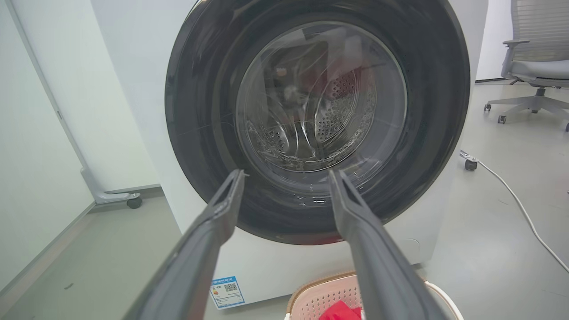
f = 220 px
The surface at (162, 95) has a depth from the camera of 32.1 centimetres.
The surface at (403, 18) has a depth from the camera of 29.3 centimetres.
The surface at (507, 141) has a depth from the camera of 138.7 centimetres.
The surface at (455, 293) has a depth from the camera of 56.9 centimetres.
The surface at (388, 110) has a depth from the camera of 39.5 centimetres.
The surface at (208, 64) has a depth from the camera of 29.1 centimetres.
